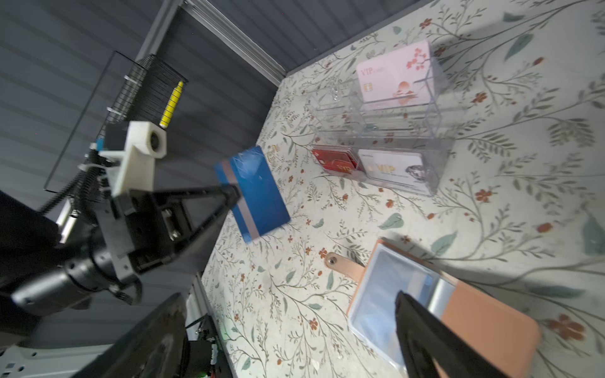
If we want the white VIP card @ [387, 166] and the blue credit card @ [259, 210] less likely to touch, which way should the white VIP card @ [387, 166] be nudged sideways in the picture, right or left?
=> Right.
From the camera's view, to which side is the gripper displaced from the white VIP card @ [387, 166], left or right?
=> Left.
